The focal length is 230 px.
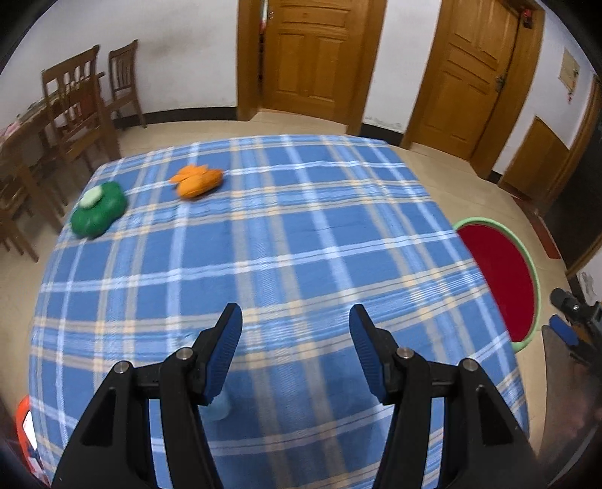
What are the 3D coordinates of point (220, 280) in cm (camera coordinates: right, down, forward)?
(-6.9, 2.8, 19.5)

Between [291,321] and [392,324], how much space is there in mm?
87

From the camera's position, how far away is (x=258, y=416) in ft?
0.43

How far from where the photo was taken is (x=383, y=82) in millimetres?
1234

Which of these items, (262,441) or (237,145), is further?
(237,145)

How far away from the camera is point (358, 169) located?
12.54 inches

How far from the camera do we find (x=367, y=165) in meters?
0.33

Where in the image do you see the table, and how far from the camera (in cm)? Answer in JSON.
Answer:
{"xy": [301, 244], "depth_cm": 22.7}

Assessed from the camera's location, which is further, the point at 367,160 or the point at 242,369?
the point at 367,160

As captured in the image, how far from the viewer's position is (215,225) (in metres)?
0.23

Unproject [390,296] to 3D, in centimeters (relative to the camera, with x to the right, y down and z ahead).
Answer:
(8.4, 4.4, 19.8)

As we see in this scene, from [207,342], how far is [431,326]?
7.51 inches

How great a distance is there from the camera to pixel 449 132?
158.7cm

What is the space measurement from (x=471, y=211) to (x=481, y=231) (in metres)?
1.24

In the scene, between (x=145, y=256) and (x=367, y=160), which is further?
(x=367, y=160)

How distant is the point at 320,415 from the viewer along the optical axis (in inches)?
5.30

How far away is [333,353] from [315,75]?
199.4 cm

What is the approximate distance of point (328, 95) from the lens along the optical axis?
5.265ft
